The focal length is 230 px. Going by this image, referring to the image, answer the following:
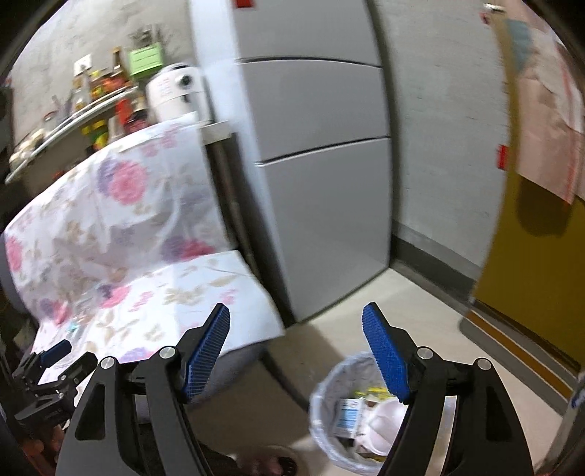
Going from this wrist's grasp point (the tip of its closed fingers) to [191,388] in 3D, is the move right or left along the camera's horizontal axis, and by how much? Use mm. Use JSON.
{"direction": "left", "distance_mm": 38}

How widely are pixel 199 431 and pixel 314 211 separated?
2.645ft

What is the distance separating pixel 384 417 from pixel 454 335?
51.9 centimetres

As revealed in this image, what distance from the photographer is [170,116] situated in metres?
0.595

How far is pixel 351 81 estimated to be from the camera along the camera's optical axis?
1.718ft

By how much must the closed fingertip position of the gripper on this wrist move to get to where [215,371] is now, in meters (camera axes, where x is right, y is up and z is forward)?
(-0.102, -0.118, 0.116)

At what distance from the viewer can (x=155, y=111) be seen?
583mm

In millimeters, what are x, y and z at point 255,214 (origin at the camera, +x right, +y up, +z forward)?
(-127, 115, 714)

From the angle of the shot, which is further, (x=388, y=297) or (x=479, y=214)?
(x=388, y=297)

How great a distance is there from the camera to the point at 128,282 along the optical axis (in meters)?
0.481

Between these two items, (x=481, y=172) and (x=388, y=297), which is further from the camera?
(x=388, y=297)

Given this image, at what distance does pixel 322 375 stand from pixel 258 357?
491 millimetres

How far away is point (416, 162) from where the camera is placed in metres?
0.734

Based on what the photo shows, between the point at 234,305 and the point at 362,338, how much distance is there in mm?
586

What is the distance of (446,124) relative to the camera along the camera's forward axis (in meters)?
0.546

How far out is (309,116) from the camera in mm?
521

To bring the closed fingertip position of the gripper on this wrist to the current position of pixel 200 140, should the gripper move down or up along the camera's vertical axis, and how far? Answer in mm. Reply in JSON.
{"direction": "up", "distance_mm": 295}

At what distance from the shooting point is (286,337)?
811 millimetres

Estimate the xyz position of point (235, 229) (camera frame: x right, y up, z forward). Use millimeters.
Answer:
(-199, 70, 744)

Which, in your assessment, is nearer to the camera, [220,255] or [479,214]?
[220,255]

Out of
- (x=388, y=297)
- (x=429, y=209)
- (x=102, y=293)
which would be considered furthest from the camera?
(x=388, y=297)

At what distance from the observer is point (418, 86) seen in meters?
0.552

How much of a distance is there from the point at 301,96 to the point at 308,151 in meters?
0.155

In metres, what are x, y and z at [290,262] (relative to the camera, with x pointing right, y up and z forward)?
(-0.013, -0.038, 0.690)

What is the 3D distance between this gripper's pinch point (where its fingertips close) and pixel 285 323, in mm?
778

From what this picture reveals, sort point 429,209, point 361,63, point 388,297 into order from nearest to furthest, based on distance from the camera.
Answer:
point 361,63 < point 429,209 < point 388,297

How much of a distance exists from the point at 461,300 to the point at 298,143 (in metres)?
0.874
